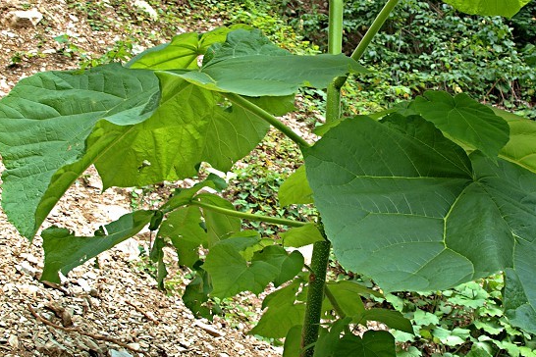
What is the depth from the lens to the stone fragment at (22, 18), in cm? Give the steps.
Edge pixels: (6, 20), (43, 17)
Actual span across the line of sight ≈ 17.0 cm
Apparent span = √((43 − 6)² + (20 − 17)²) = 37 px
Focal length ≈ 740 px
Depth = focal length × actual span ÷ apparent span = 740 × 17.0 ÷ 37 = 340.0 cm
